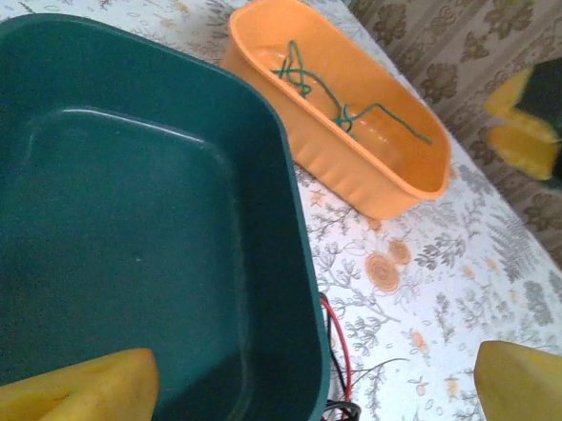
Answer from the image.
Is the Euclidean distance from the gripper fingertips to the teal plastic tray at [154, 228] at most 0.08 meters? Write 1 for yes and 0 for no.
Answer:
0
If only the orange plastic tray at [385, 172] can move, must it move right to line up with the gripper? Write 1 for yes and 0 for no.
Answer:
0
